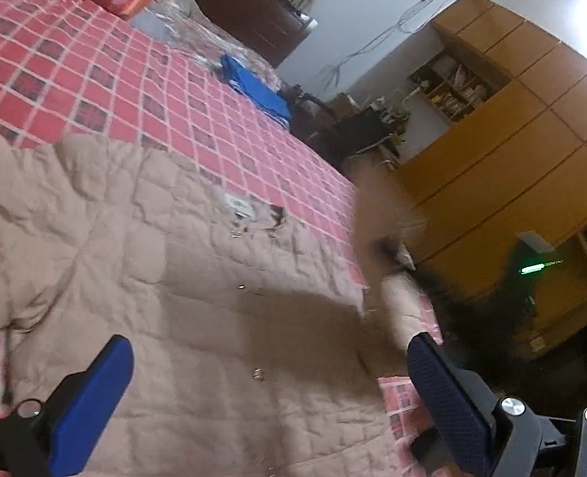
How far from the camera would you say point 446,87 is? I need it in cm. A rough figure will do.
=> It's 312 centimetres away.
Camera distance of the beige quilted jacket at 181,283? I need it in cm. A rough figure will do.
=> The beige quilted jacket at 181,283 sits about 35 centimetres away.
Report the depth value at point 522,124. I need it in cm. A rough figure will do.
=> 206 centimetres or so.
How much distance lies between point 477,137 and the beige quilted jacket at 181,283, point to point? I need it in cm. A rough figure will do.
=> Approximately 268 centimetres.
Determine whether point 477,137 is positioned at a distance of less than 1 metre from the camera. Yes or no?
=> no
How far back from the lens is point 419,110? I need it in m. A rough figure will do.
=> 3.40 metres.
